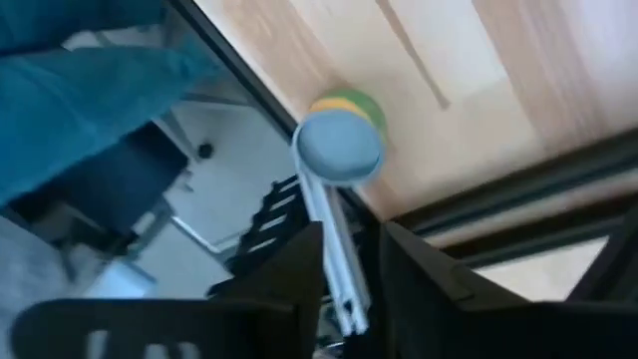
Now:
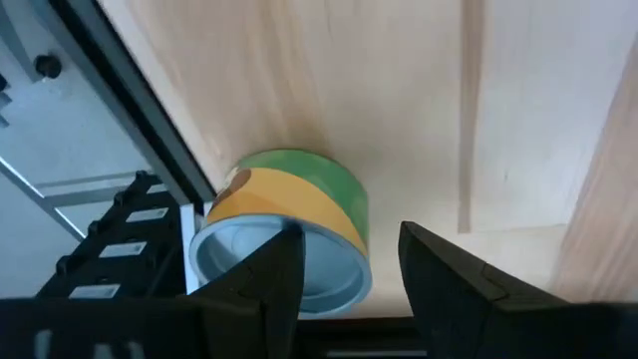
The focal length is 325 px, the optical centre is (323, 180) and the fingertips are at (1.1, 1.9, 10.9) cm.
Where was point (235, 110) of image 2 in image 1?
[299, 81]
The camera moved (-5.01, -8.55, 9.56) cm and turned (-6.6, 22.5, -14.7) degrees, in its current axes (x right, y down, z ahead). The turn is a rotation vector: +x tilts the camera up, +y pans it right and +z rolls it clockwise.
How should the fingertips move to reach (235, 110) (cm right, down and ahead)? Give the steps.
Same point in image 1: (299, 81)
Lens distortion: small
Without the rotation = (299, 81) rotated by (6.6, -22.5, 14.7) degrees = (193, 5)
Parallax in y = 5 - 110 = -105 px
Pixels from centre = 5 - 180 = -175 px
Depth = (focal length × move down - pixels from centre × move ahead) / parallax = (325 × (-8.55) - (-175) × 9.56) / (-105) = (-2778.75 - (-1673)) / (-105) = -1105.75 / (-105) = 10.5 cm
Right of the camera = (x - centre x) × depth / focal length = (235 - 323) × 10.5 / 325 = -2.8 cm
Down from the camera = (y - centre y) × depth / focal length = (110 - 180) × 10.5 / 325 = -2.3 cm
From the fingertips = (right, down, depth) - fingertips = (-2.8, -2.3, 10.5) - (1.1, 1.9, 10.9) = (-3.9, -4.2, -0.4) cm
Would closing now pinch that exact spot? no
